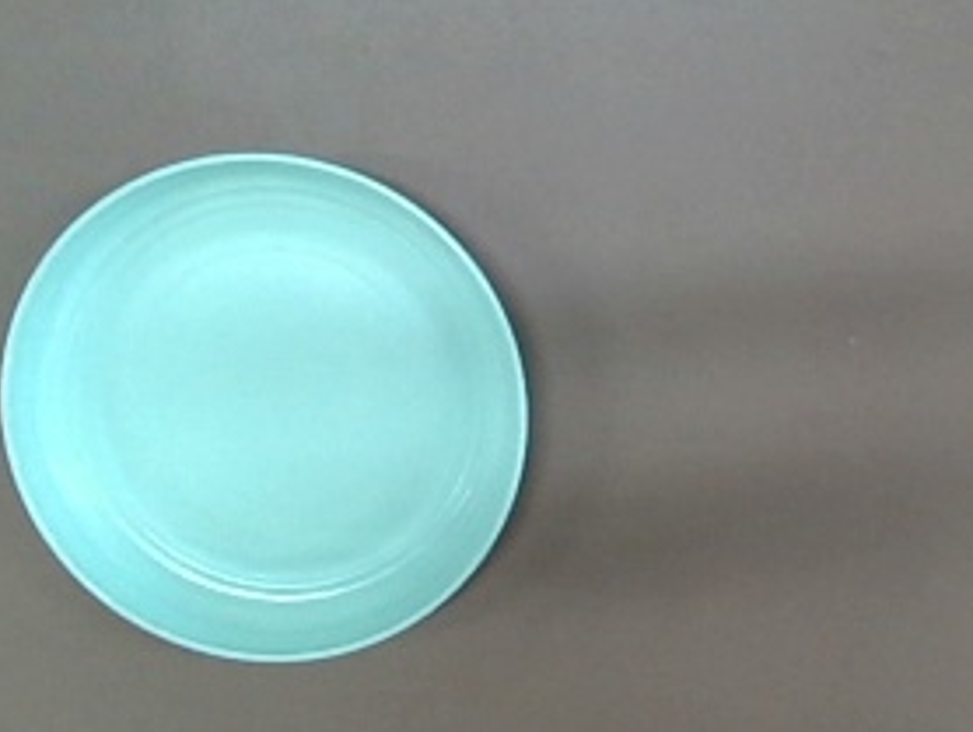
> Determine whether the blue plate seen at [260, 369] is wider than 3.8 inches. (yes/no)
Yes
